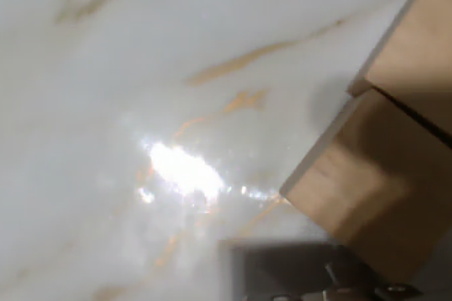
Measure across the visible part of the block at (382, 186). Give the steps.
True size ≈ 4.8 cm
Opposite edges: (339, 242), (426, 131)
Size in pixels = √((426 - 339)² + (242 - 131)²) = 141 px
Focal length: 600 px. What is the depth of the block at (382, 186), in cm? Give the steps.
Depth = focal length × true size / size in pixels = 600 × 4.8 / 141 = 20.4 cm
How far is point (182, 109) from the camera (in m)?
0.256
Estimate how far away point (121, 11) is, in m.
0.257
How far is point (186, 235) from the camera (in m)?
0.254
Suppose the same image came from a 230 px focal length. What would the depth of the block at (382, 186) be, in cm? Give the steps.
Depth = focal length × true size / size in pixels = 230 × 4.8 / 141 = 7.8 cm
